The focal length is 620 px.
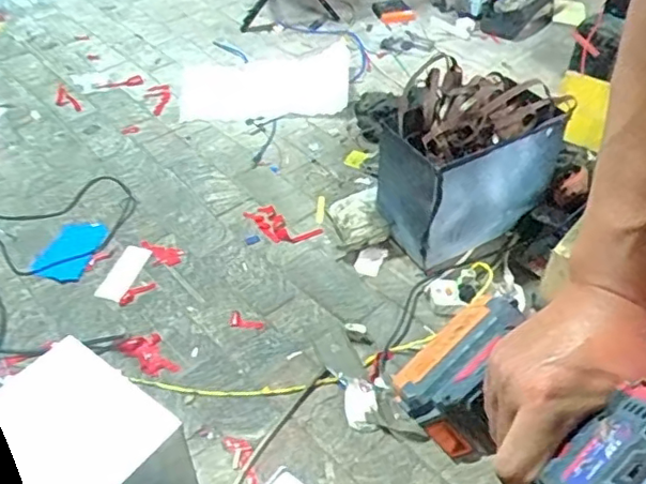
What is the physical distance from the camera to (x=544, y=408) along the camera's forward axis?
1.117 feet

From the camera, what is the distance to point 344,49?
6.906 feet

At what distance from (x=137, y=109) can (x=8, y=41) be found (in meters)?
0.859

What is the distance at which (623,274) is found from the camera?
359 millimetres

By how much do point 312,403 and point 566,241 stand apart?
1.880 ft

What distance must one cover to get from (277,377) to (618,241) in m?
0.898

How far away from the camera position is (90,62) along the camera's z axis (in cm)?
211.7

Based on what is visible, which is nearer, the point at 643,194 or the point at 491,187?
the point at 643,194

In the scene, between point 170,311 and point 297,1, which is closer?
point 170,311

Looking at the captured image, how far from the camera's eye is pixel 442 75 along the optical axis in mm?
1263

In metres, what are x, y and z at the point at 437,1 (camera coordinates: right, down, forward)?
(0.443, -0.924, 2.376)

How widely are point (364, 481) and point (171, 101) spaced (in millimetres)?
1339

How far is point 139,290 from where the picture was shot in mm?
1345

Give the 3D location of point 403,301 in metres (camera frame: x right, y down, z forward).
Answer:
(0.169, 0.124, 1.288)

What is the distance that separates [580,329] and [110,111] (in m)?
1.772

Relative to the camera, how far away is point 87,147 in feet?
5.682

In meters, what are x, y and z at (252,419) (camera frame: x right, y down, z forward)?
(-0.127, 0.322, 1.122)

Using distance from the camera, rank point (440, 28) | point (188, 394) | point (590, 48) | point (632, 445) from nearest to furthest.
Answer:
1. point (632, 445)
2. point (188, 394)
3. point (590, 48)
4. point (440, 28)

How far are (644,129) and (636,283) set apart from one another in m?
0.087

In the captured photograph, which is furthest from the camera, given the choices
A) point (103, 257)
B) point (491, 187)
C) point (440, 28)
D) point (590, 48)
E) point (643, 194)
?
point (440, 28)

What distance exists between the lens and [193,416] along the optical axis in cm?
112.5

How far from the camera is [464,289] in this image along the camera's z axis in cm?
123.4

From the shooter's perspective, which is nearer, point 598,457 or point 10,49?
point 598,457
